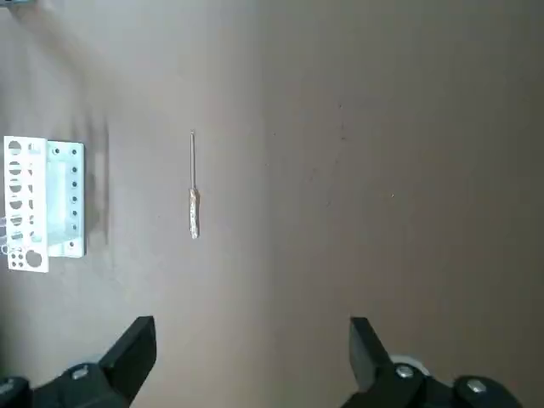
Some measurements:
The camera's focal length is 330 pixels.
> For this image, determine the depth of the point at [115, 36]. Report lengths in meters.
0.584
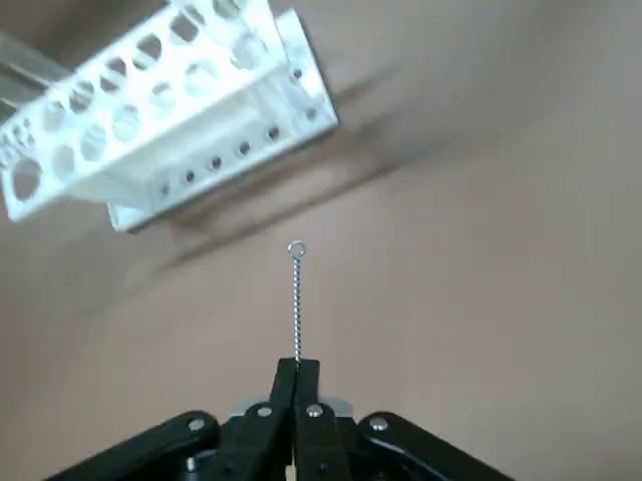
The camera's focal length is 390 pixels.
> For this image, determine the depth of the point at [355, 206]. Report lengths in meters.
0.283
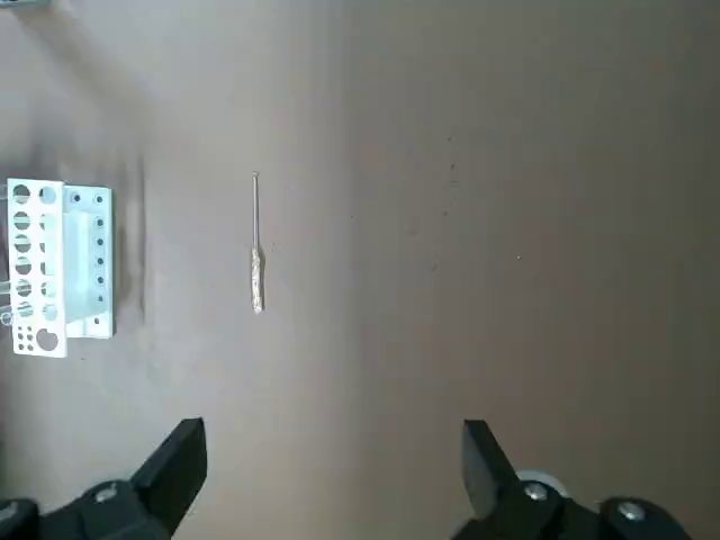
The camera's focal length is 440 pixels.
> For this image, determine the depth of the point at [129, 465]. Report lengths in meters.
0.663
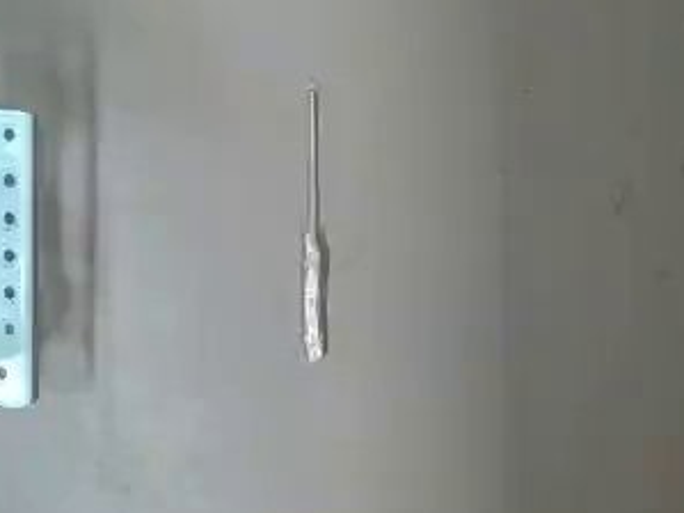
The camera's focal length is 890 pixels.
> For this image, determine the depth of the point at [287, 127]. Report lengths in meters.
0.648
